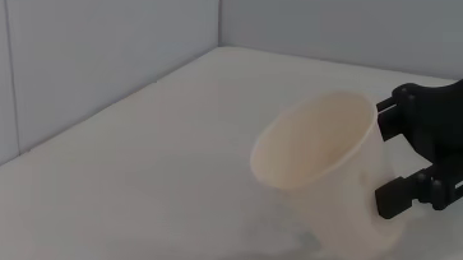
3.9 centimetres of clearance, enough for the whitish plastic cup? True or false?

False

What is the maximum extent of the whitish plastic cup? (in centimetres) A rough figure will do.

About 10 centimetres.

How far from the camera would you say the whitish plastic cup is? (in centimetres) A rough figure will do.

I'd estimate 47 centimetres.

